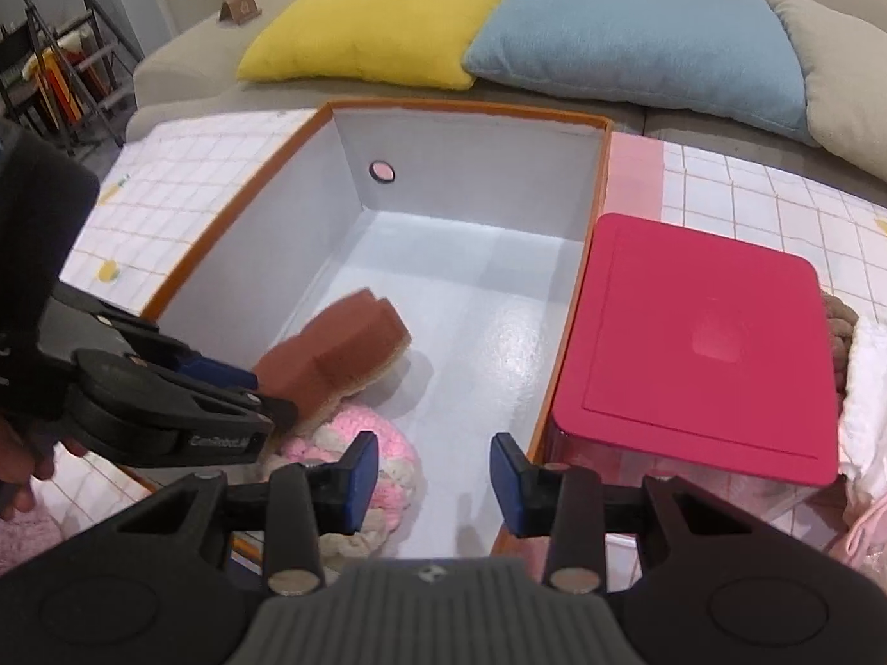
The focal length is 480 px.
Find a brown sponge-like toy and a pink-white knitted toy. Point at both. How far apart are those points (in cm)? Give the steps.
Brown sponge-like toy: pixel (355, 339), depth ≈ 26.3 cm
Pink-white knitted toy: pixel (398, 460), depth ≈ 25.0 cm
Difference across the image ≈ 6.9 cm
Depth difference = 26.3 - 25.0 = 1.3 cm
Total distance = sqrt(difference across the image^2 + depth difference^2) = sqrt(6.9^2 + 1.3^2) = 7.0 cm
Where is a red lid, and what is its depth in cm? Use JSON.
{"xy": [700, 339], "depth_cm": 16.9}
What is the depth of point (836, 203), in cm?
35.1
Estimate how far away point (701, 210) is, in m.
0.369
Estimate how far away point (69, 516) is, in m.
0.277
